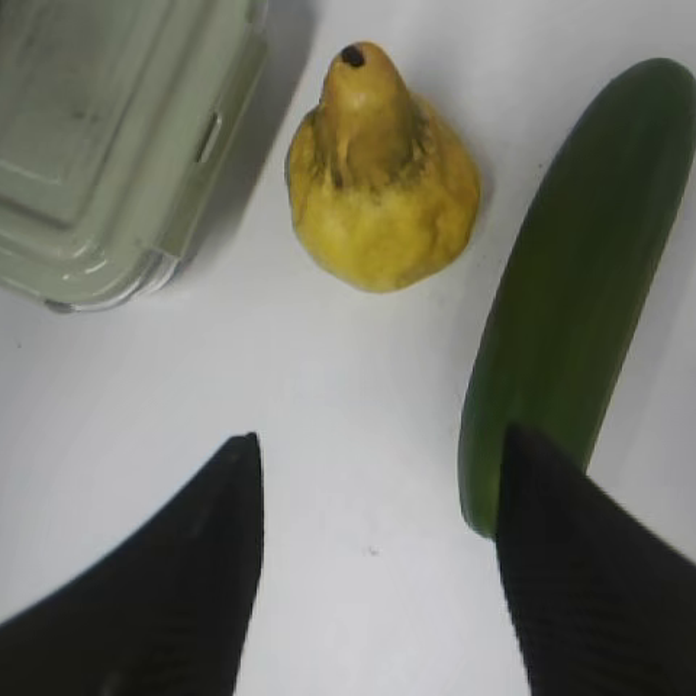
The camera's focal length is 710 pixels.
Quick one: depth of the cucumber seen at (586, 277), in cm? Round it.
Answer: 24 cm
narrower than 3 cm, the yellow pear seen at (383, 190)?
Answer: Nope
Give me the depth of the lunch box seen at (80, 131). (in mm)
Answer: 251 mm
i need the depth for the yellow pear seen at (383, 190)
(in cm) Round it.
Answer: 23 cm
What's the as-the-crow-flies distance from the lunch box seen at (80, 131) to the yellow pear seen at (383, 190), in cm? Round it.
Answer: 11 cm
